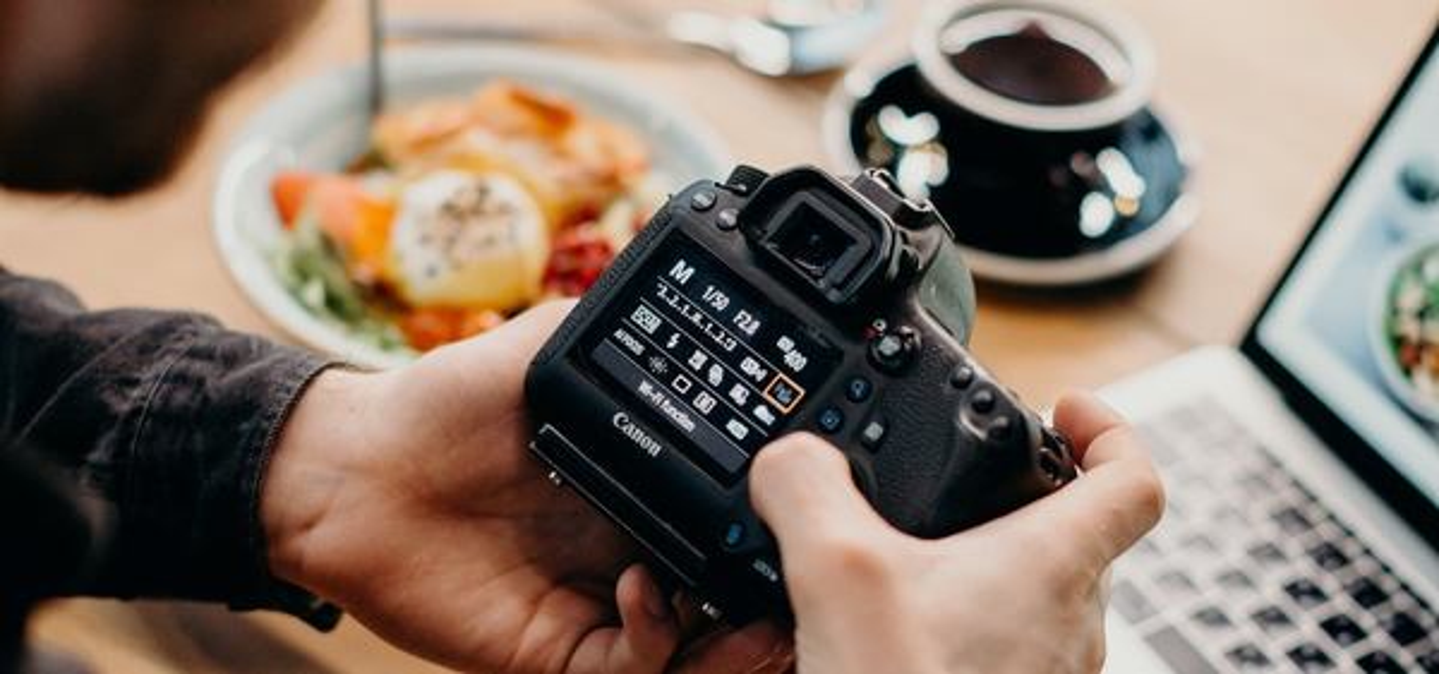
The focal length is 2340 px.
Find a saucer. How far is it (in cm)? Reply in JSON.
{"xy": [1018, 181], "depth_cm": 90.9}
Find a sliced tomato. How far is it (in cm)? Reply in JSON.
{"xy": [339, 214], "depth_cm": 93.0}
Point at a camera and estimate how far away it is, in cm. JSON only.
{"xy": [775, 368], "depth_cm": 70.1}
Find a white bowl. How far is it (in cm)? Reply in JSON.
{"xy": [341, 137], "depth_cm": 97.0}
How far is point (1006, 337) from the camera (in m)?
0.919
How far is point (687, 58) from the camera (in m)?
1.036
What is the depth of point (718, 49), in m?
1.036
